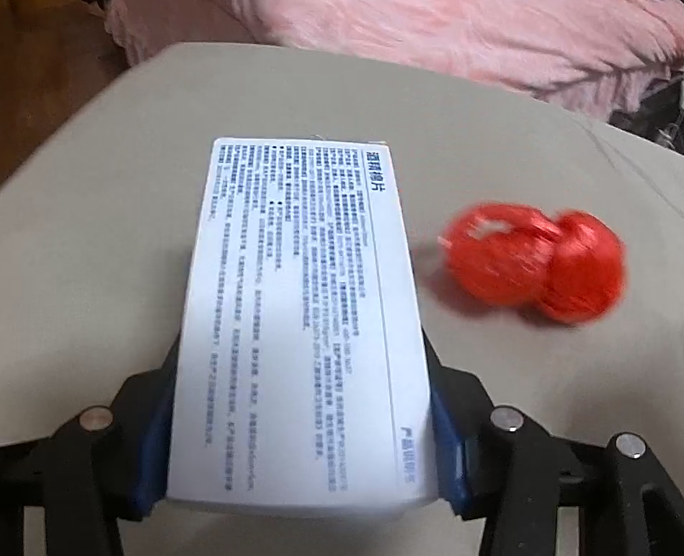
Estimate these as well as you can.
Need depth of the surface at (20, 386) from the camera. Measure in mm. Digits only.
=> 147
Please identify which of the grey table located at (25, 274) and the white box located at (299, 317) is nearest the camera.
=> white box
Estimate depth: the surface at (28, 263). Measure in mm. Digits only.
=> 187
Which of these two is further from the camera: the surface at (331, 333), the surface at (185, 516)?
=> surface at (185, 516)
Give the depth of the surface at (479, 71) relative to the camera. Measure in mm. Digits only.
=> 489
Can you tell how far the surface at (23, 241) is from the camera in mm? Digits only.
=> 195
